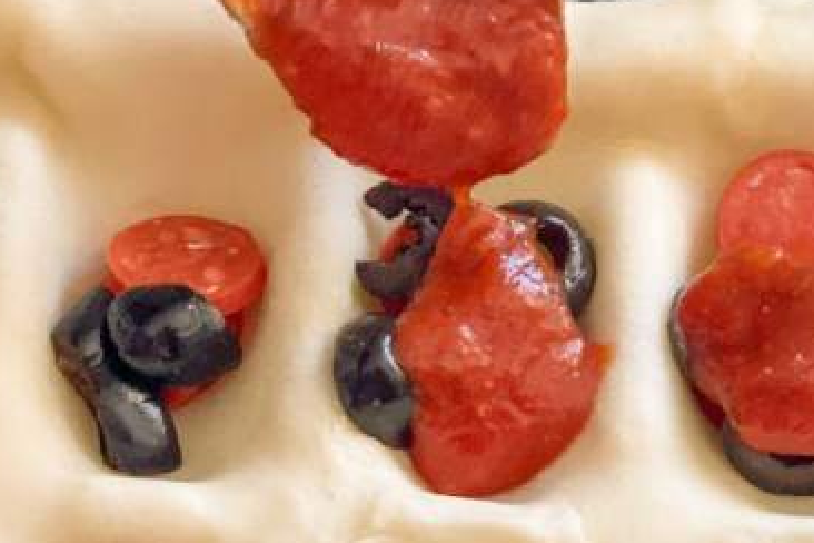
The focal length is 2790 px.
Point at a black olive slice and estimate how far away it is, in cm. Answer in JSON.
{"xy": [114, 395], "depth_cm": 30.2}
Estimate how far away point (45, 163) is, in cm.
31.2
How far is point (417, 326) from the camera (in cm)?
29.9
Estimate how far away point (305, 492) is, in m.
0.295
